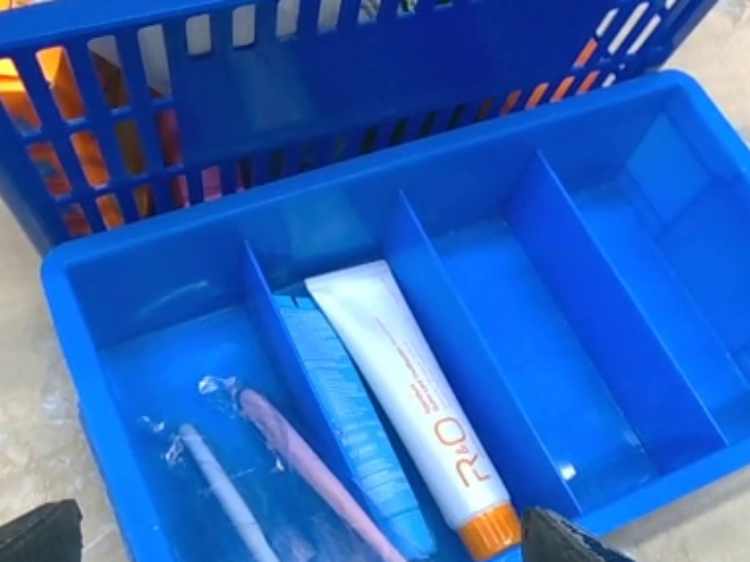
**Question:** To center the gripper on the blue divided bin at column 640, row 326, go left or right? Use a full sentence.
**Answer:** Measured against the claw, the blue divided bin at column 640, row 326 lies right.

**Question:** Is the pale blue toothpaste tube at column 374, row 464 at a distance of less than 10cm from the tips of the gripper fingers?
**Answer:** Nope

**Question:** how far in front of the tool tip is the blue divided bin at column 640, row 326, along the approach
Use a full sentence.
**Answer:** The along-axis distance from the fingertips to the blue divided bin at column 640, row 326 works out to 19.3cm.

